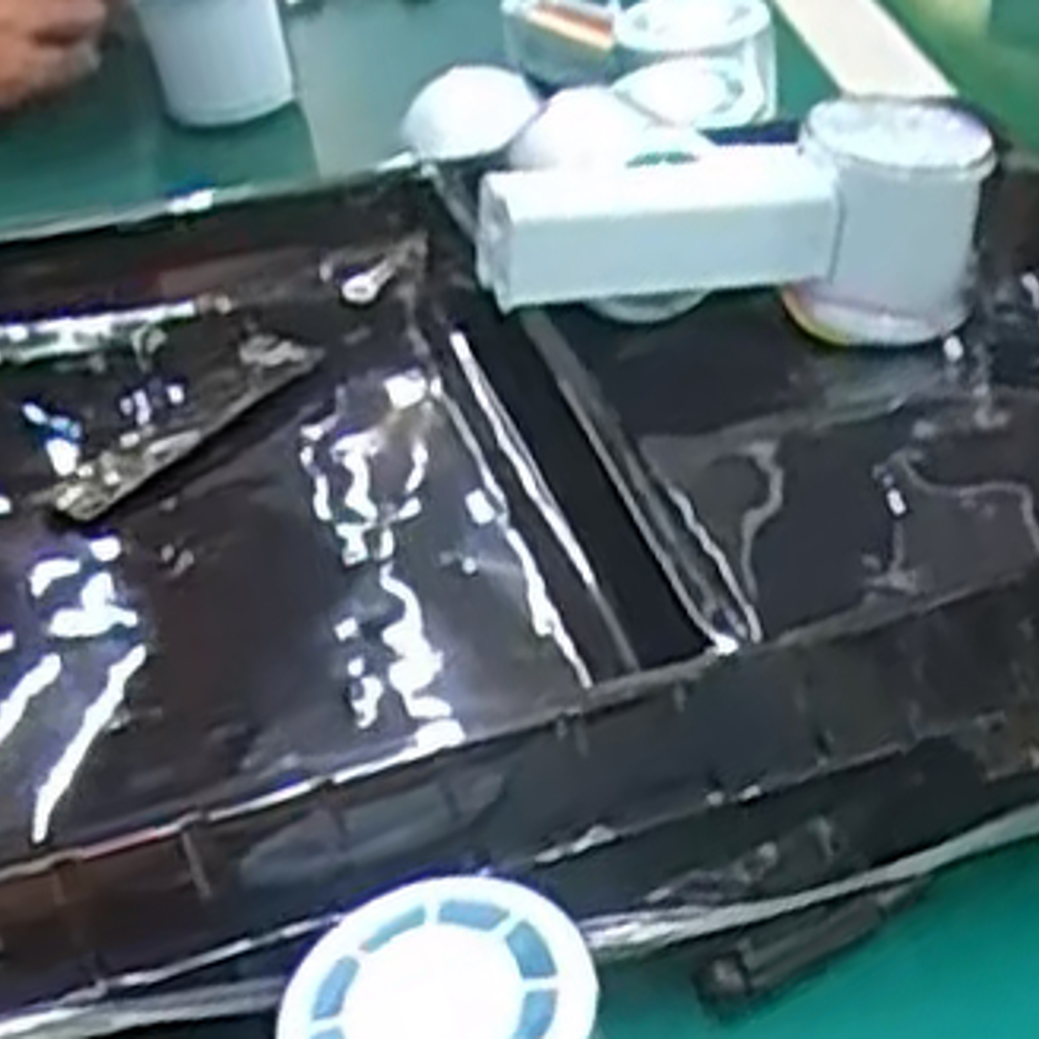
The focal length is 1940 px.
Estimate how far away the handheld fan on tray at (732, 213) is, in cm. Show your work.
Edges: (477, 197), (975, 229)
Physical span ≈ 14.6 cm
Span in pixels = √((975 - 477)² + (229 - 197)²) = 499 px
Distance = focal length × physical span / span in pixels = 1940 × 14.6 / 499 = 56.8 cm
